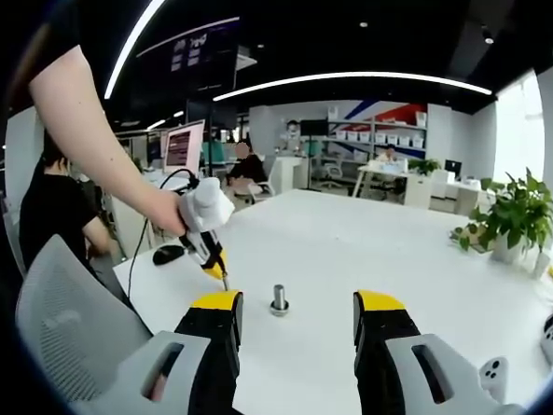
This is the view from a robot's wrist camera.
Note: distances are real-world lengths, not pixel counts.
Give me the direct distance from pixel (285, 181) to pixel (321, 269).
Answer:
About 338.7 cm.
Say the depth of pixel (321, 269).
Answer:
About 47.9 cm.
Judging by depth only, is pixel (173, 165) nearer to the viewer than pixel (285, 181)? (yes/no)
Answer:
Yes
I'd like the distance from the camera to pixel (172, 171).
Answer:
Pixel (172, 171) sits about 85.5 cm away.
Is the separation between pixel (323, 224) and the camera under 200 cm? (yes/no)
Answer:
Yes
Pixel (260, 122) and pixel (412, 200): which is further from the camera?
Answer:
Pixel (260, 122) sits farther back.
